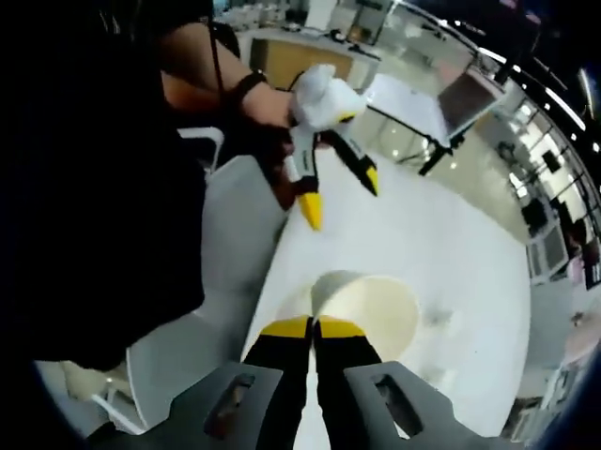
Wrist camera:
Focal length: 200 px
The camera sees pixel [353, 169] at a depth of 30 cm.
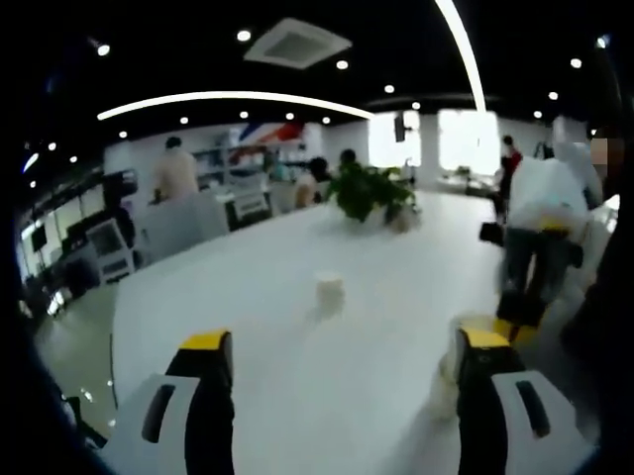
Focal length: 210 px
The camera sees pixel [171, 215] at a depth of 81 cm.
